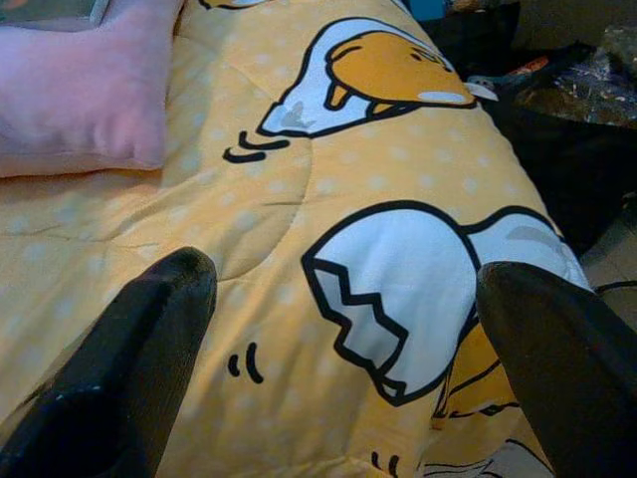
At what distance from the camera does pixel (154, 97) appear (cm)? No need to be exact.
24
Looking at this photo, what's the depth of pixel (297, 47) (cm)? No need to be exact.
34
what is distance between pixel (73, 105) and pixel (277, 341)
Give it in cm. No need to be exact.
17
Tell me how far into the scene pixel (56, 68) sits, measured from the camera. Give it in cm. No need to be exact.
21
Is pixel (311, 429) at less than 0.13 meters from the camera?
no
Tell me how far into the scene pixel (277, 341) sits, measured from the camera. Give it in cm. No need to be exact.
22
